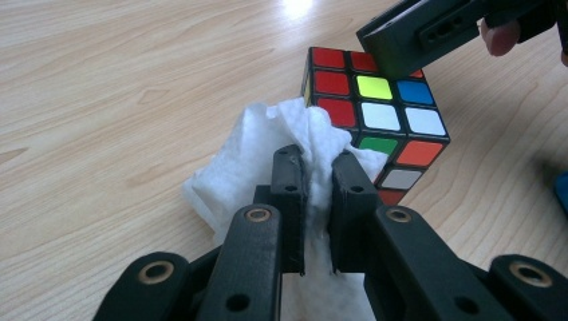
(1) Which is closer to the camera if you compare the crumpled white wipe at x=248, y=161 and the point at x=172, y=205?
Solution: the crumpled white wipe at x=248, y=161
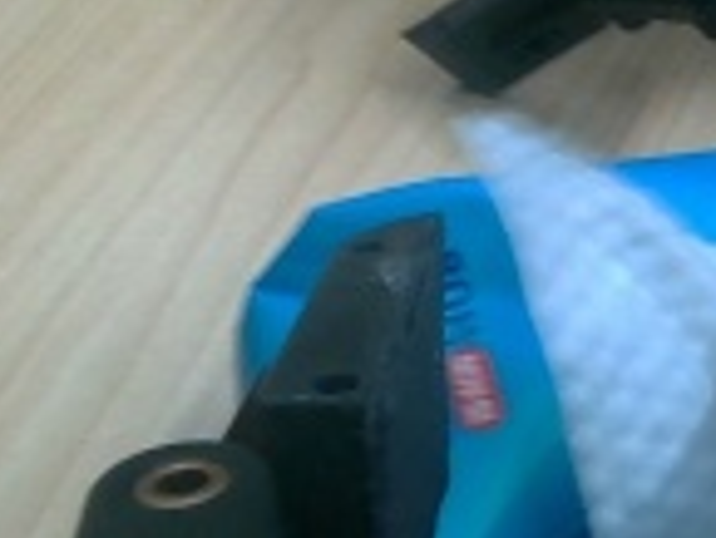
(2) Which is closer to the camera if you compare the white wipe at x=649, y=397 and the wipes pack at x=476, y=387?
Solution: the white wipe
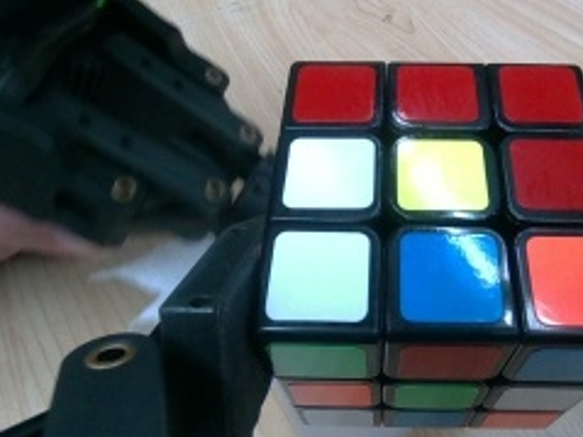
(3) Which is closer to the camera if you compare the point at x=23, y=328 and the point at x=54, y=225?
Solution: the point at x=54, y=225
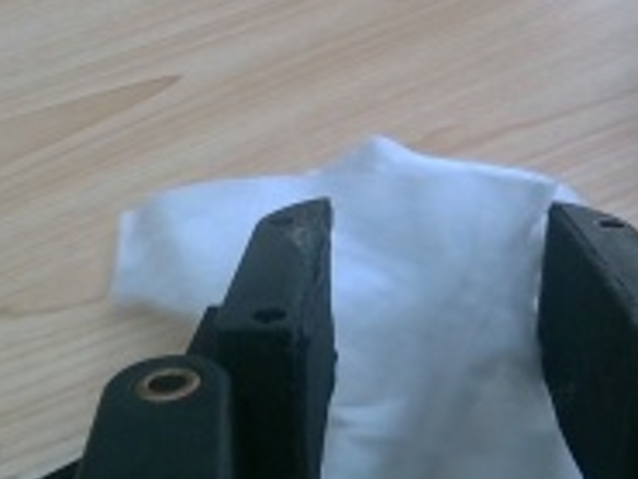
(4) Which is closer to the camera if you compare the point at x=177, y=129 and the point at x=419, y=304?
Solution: the point at x=419, y=304
